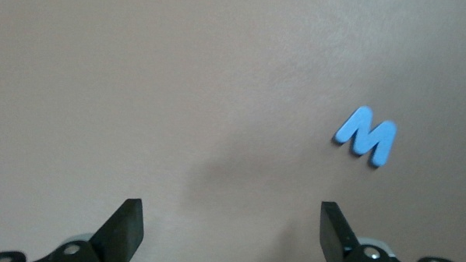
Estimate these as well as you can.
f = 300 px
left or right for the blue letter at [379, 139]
right
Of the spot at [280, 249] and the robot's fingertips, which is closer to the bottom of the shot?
the spot at [280, 249]
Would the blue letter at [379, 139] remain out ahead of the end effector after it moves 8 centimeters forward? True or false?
false
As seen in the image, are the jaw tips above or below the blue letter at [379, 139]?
below
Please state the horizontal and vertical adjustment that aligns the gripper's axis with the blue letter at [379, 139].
right by 10.0 centimeters and up by 3.2 centimeters
